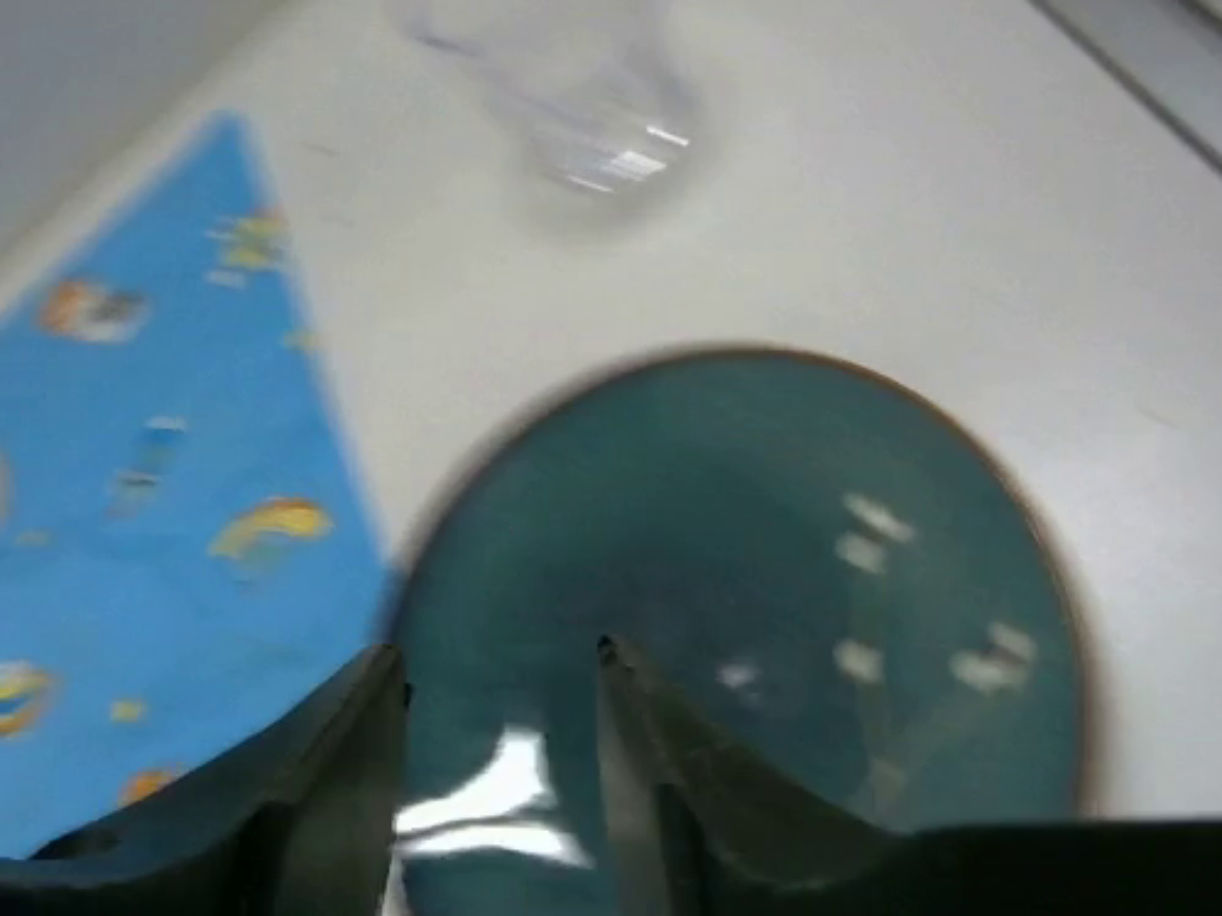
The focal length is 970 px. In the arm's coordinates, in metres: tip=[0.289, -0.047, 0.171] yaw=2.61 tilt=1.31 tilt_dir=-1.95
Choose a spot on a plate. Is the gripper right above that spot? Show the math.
Plate: pixel (799, 537)
Going straight down, the gripper lands at: (789, 783)
Gap right in the image ≈ 0.015 m
Gap up in the image ≈ 0.066 m
Image right, in the arm's axes = (cos(yaw), sin(yaw)) = (cos(2.61), sin(2.61)) = (-0.862, 0.507)
Image up, in the arm's axes = (-sin(yaw), cos(yaw)) = (-0.507, -0.862)
Move = gap right × image right + gap up × image up = 0.015 × (-0.862, 0.507) + 0.066 × (-0.507, -0.862) = (-0.046, -0.049) m
New position = tip + move = (0.289, -0.047) + (-0.046, -0.049) = (0.243, -0.096) m
Length of the move = √((-0.046)² + (-0.049)²) = 0.067 m
Lined up (within 0.02 m)? 0.067 ≥ 0.02, so no
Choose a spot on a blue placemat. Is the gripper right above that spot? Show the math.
Blue placemat: pixel (96, 557)
Going straight down, the gripper lands at: (789, 783)
Gap right in the image ≈ -0.307 m
Gap up in the image ≈ 0.124 m
Image right, in the arm's axes = (cos(yaw), sin(yaw)) = (cos(2.61), sin(2.61)) = (-0.862, 0.507)
Image up, in the arm's axes = (-sin(yaw), cos(yaw)) = (-0.507, -0.862)
Move = gap right × image right + gap up × image up = -0.307 × (-0.862, 0.507) + 0.124 × (-0.507, -0.862) = (0.202, -0.263) m
New position = tip + move = (0.289, -0.047) + (0.202, -0.263) = (0.491, -0.310) m
Length of the move = √(0.202² + (-0.263)²) = 0.332 m
Lined up (within 0.02 m)? 0.332 ≥ 0.02, so no
